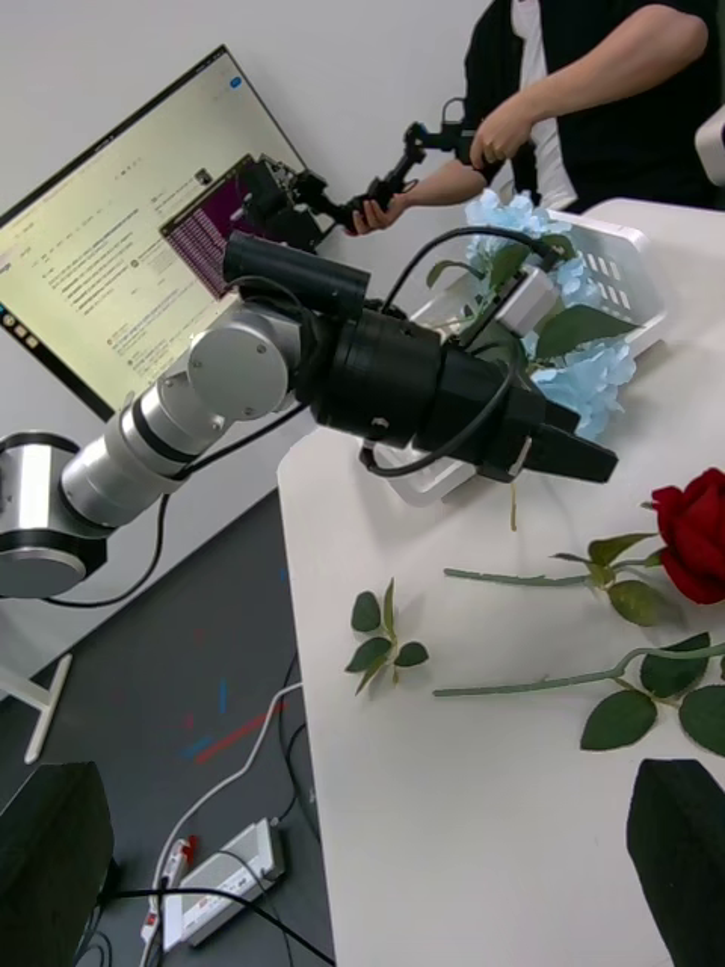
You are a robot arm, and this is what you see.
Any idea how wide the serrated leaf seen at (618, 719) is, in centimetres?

4.5

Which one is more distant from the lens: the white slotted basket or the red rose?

white slotted basket

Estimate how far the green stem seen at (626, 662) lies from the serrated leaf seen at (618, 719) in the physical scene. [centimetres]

4.4

